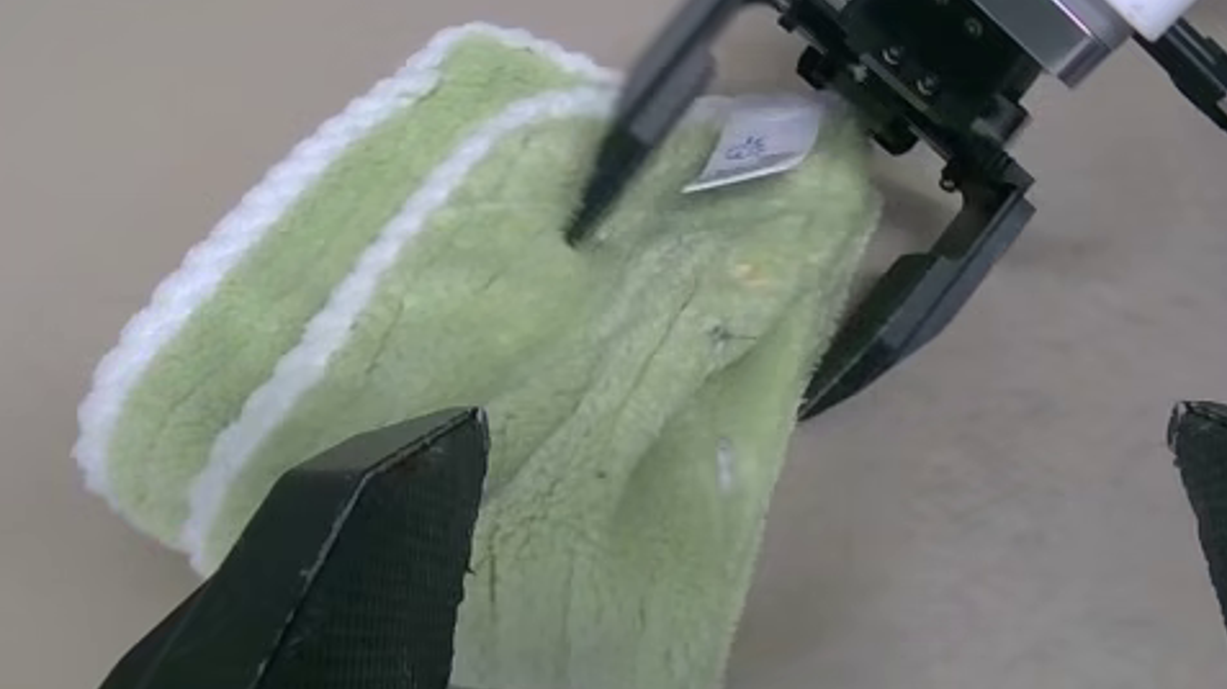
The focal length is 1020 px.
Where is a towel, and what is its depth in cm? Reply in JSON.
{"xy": [394, 278], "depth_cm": 18.8}
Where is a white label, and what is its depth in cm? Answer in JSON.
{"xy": [767, 137], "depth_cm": 22.7}
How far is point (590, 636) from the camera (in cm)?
16.7
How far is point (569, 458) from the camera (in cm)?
17.3
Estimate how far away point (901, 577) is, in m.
0.202
